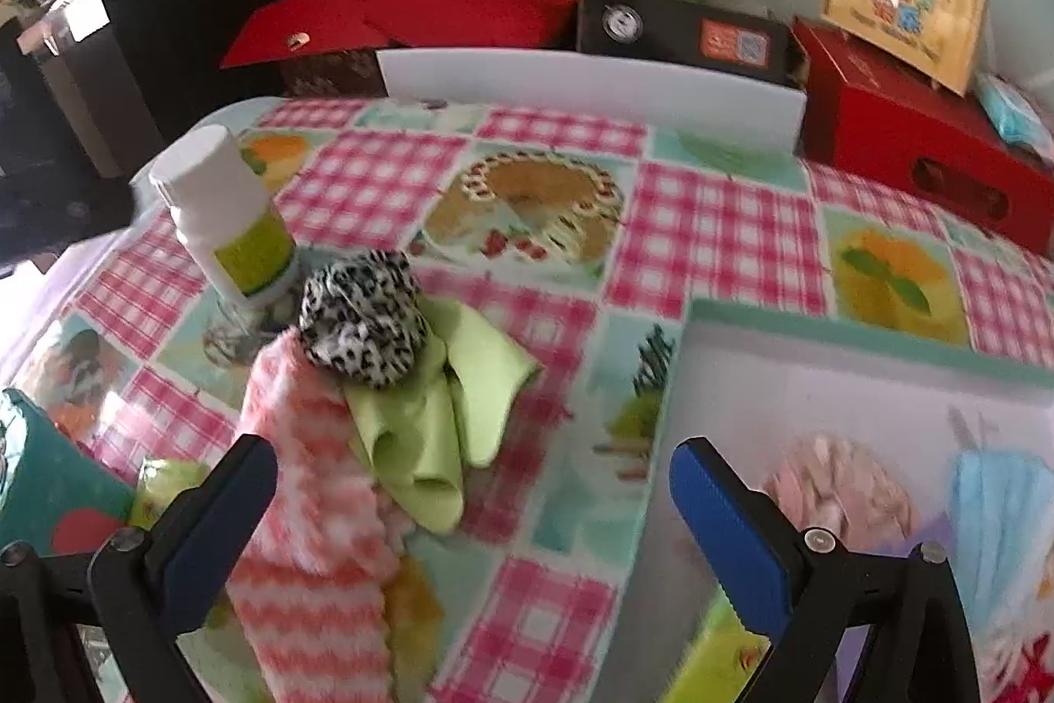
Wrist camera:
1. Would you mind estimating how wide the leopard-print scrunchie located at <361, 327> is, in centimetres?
Approximately 5.4 cm.
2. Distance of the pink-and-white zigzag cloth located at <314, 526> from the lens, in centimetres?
Roughly 14.0 cm.
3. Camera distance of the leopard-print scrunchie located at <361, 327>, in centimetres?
Looks like 18.3 cm.
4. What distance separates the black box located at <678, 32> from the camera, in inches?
It's about 12.2 in away.
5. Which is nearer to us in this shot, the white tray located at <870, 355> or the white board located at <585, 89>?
The closer one is the white tray.
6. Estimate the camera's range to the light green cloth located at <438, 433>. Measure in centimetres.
It's roughly 16.6 cm from the lens.
